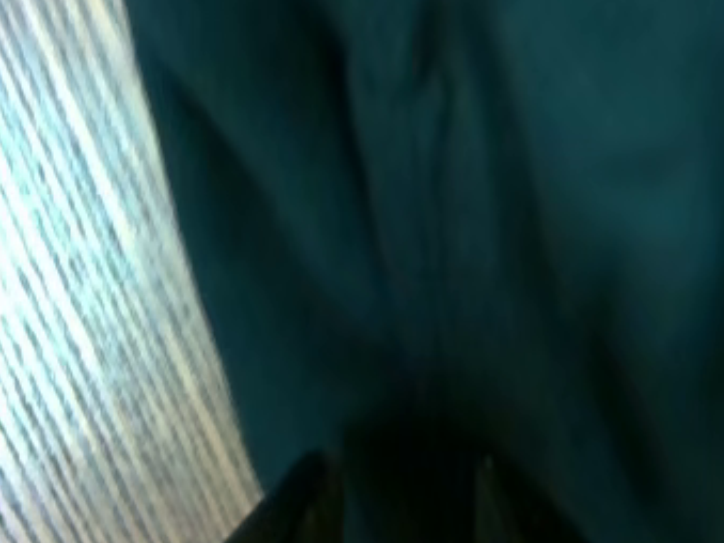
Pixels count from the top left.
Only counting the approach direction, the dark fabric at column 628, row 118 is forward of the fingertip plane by 4 cm.
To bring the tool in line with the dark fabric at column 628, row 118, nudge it right.
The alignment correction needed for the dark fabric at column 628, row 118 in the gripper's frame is 4 cm right and 4 cm up.
